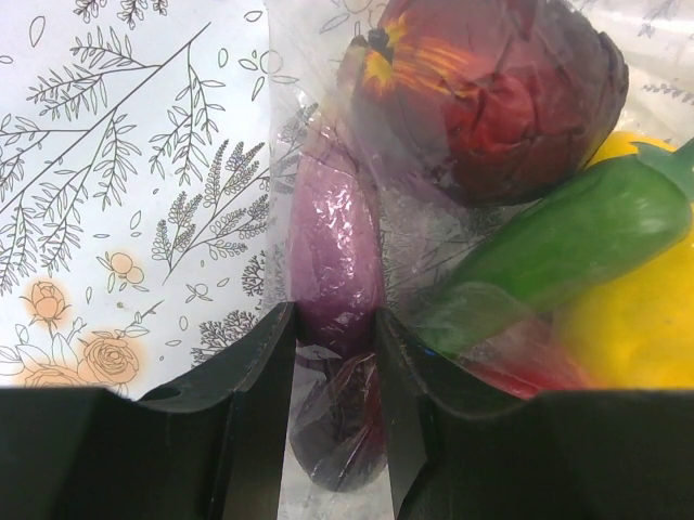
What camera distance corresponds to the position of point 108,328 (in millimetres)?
197

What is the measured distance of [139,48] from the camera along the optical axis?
0.15m

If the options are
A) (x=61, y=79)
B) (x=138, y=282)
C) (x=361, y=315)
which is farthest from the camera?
(x=138, y=282)

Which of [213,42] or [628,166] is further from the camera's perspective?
[213,42]

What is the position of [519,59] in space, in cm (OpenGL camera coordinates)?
(4.7, 5.3, -10.8)

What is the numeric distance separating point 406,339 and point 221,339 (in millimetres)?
111

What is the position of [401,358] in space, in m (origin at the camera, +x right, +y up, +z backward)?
(0.014, -0.021, -0.095)

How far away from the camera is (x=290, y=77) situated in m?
0.15

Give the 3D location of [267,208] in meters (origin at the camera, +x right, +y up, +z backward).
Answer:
(-0.029, 0.022, -0.171)

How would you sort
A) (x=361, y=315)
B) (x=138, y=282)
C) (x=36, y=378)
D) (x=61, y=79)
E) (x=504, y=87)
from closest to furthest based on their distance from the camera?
(x=504, y=87), (x=361, y=315), (x=61, y=79), (x=138, y=282), (x=36, y=378)

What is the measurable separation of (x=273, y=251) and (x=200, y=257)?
0.03m

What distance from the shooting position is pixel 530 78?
4.27 inches

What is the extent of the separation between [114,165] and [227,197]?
0.05 m

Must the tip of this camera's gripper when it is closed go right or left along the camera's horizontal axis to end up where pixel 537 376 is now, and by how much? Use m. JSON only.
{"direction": "right", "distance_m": 0.070}

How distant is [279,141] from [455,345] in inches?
3.92

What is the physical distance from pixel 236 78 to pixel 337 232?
72mm

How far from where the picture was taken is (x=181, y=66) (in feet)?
0.51

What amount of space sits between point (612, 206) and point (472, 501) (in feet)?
0.36

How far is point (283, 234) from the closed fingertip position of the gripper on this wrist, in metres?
0.04

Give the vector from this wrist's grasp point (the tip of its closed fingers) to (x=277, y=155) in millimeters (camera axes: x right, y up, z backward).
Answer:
(-22, 60, -14)

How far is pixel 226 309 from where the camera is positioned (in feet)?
0.62

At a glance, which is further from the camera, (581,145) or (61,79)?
(61,79)

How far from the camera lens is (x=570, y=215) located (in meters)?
0.12

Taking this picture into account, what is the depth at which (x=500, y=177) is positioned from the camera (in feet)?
0.41

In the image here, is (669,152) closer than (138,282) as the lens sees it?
Yes

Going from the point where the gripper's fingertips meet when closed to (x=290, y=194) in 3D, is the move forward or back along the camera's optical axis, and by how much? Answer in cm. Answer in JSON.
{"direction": "forward", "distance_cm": 1.9}

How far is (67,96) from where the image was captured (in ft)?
0.53
